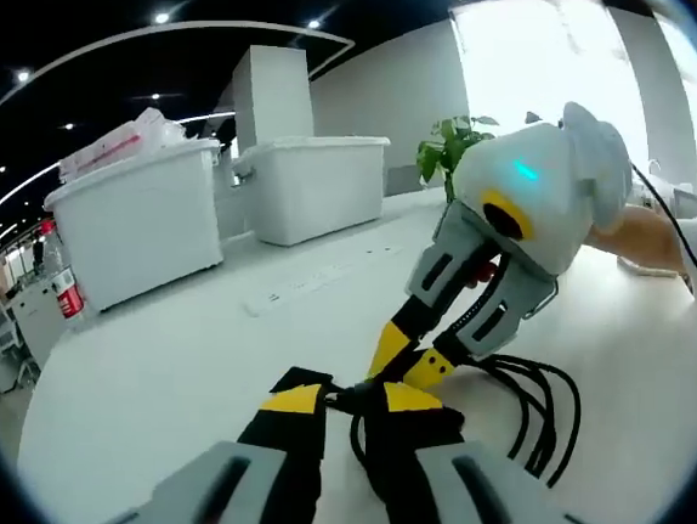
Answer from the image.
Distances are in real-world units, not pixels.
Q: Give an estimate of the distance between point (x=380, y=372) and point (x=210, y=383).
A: 15.3 cm
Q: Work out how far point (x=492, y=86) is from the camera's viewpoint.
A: 168.0 cm
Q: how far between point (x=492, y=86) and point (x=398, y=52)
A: 123.1 cm
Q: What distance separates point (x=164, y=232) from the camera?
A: 40.5 cm
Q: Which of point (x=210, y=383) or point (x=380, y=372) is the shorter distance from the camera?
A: Point (x=380, y=372)
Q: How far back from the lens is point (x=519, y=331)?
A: 19.2 cm
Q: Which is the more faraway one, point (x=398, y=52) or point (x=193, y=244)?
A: Point (x=398, y=52)
